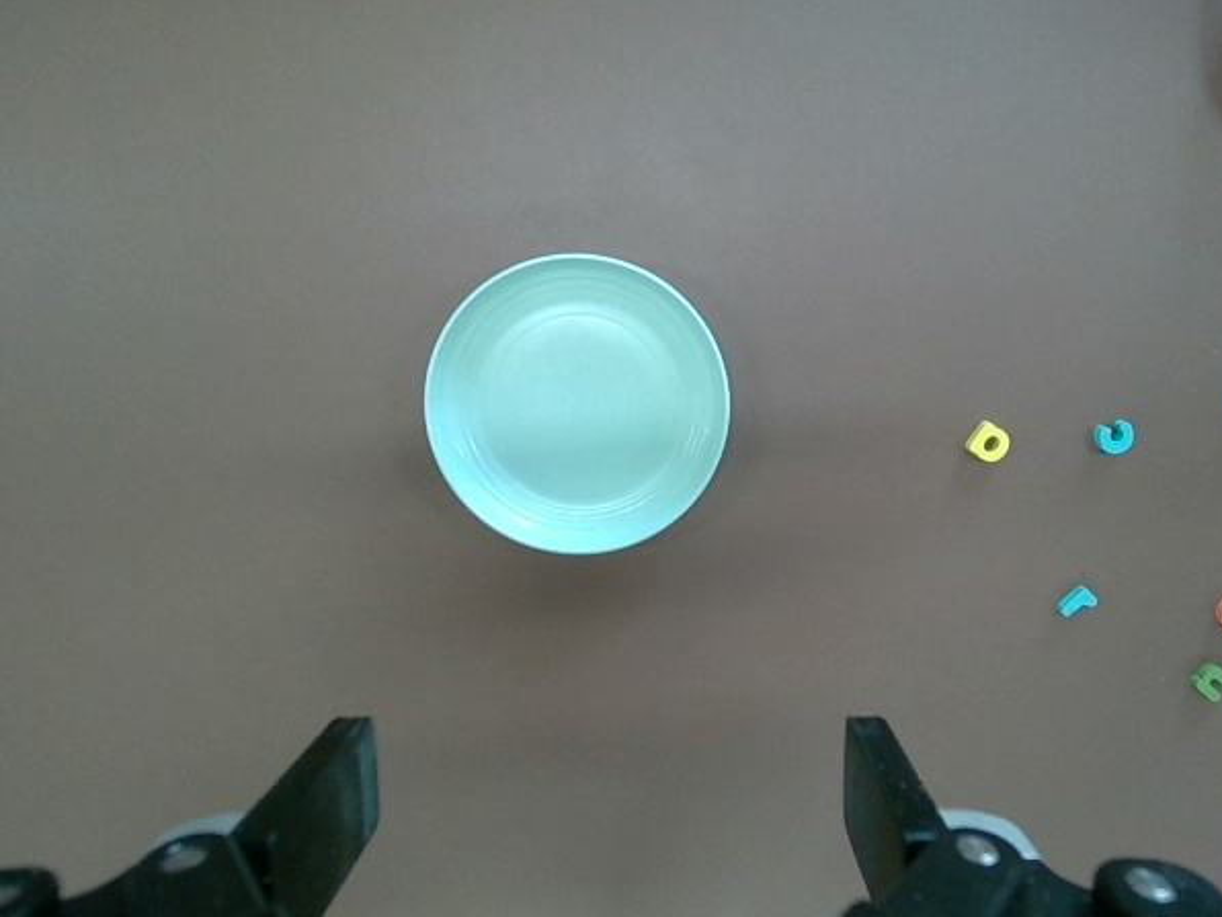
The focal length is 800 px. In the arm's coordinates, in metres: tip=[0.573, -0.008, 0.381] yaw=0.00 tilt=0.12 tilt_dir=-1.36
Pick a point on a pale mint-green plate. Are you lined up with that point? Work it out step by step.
Pale mint-green plate: pixel (577, 392)
Where the gripper would land: (632, 409)
Error right in the picture ≈ -0.036 m
Error up in the picture ≈ 0.012 m
Picture right, in the arm's axes = (cos(yaw), sin(yaw)) = (cos(0.00), sin(0.00)) = (1.000, 0.000)
Picture up, in the arm's axes = (-sin(yaw), cos(yaw)) = (0.000, 1.000)
Move = error right × picture right + error up × picture up = -0.036 × (1.000, 0.000) + 0.012 × (0.000, 1.000) = (-0.036, 0.012) m
New position = tip + move = (0.573, -0.008) + (-0.036, 0.012) = (0.537, 0.004) m
Length of the move = √((-0.036)² + 0.012²) = 0.038 m
Lined up (within 0.02 m)? 0.038 ≥ 0.02, so no
